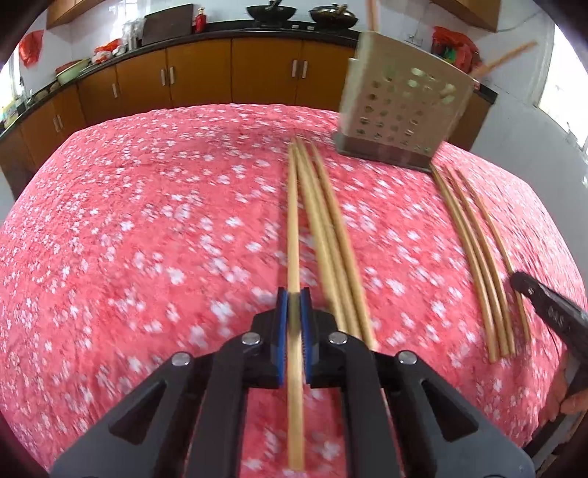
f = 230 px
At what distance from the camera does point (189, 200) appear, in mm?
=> 163
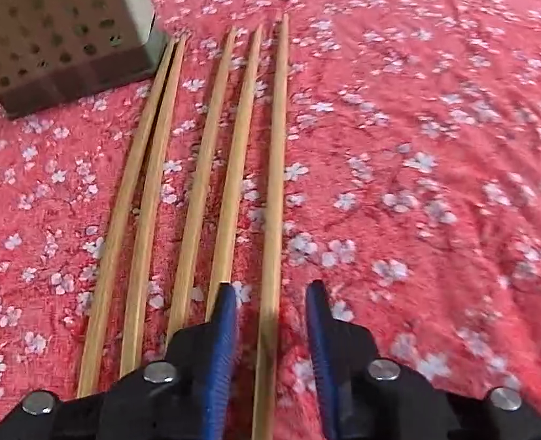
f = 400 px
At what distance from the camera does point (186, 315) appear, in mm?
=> 136
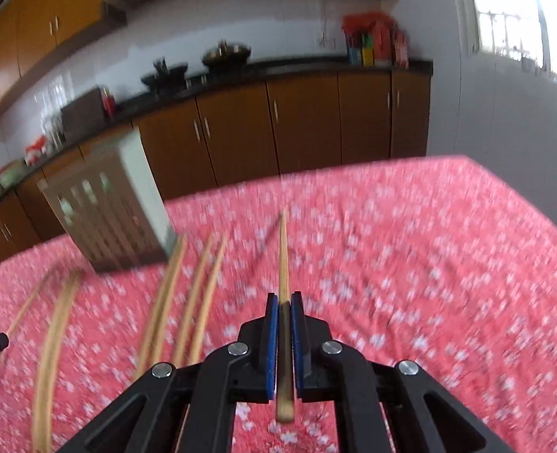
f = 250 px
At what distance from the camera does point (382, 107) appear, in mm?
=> 1302
